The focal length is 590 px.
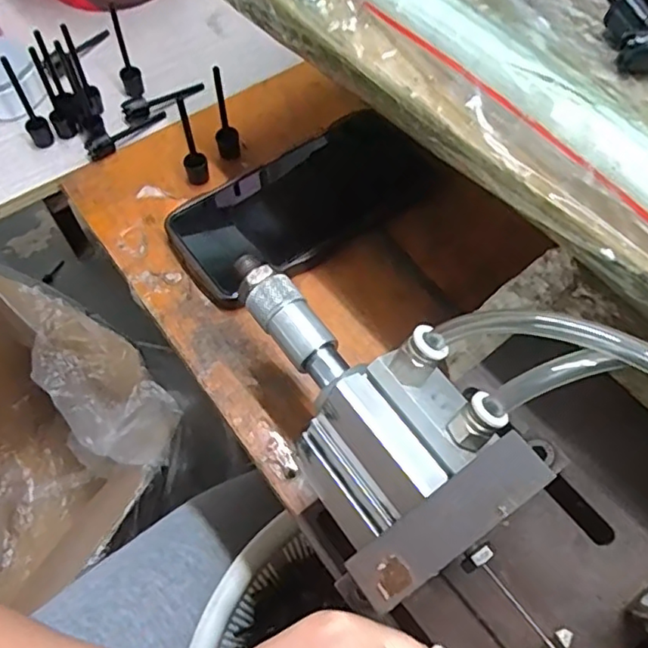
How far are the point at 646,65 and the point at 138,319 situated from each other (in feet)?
3.32

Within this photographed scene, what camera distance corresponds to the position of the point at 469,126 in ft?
0.73

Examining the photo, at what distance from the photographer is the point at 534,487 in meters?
0.18

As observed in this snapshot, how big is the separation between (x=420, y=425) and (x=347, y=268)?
0.520 feet

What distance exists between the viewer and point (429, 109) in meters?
0.23

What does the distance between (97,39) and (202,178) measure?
6.76 inches

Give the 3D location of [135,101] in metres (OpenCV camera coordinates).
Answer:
(-0.132, -0.155, 0.414)

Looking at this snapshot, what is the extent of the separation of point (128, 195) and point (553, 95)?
0.879ft

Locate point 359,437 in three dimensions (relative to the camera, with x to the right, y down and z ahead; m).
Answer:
(0.013, 0.041, 0.211)

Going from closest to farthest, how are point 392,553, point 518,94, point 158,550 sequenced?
point 392,553 < point 518,94 < point 158,550

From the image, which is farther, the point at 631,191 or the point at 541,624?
the point at 541,624

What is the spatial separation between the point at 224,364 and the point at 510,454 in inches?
7.02

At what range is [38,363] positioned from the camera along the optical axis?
66.4cm

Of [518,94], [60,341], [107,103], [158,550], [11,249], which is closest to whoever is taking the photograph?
[518,94]

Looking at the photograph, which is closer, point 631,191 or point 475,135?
point 631,191

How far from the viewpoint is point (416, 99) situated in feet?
0.77

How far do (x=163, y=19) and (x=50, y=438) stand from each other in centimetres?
68.5

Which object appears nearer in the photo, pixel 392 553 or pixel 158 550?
pixel 392 553

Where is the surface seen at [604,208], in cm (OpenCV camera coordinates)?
(9.2, -3.8, 19.7)

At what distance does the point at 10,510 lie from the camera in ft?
2.84

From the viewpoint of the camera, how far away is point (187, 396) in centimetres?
63.3

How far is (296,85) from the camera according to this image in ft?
1.41

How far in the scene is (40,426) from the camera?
2.978ft
